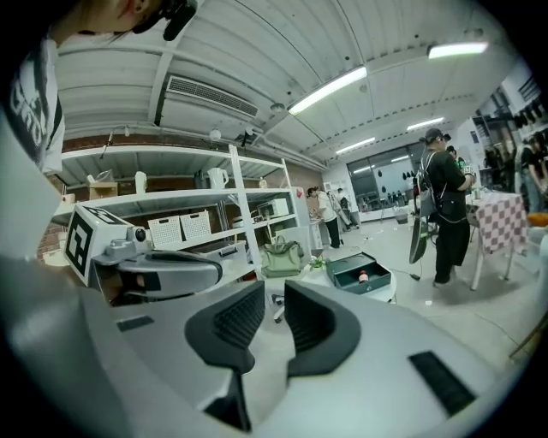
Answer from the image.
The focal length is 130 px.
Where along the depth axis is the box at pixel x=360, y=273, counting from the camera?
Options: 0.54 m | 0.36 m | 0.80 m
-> 0.54 m
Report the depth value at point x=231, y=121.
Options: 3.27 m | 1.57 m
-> 1.57 m
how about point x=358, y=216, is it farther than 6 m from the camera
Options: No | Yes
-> No
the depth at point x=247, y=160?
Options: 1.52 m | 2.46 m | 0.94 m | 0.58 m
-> 1.52 m
